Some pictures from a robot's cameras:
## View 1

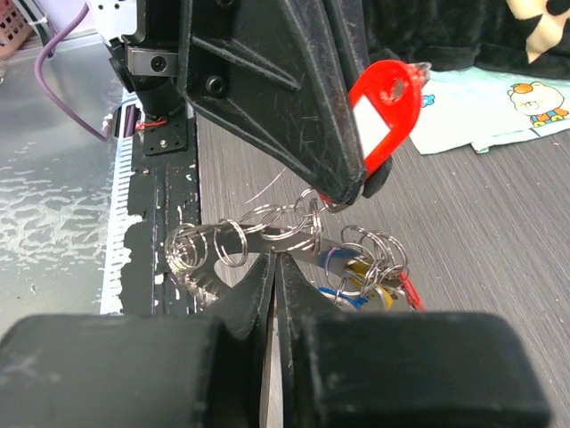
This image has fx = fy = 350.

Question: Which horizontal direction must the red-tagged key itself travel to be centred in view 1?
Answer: left

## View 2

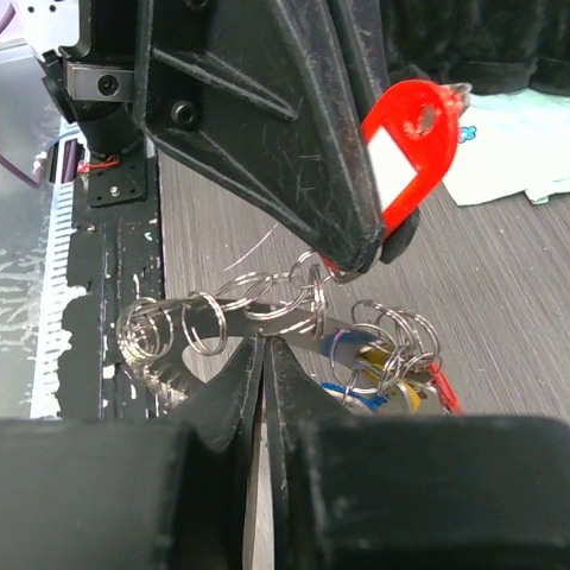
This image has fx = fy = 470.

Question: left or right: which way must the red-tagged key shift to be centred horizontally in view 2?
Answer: left

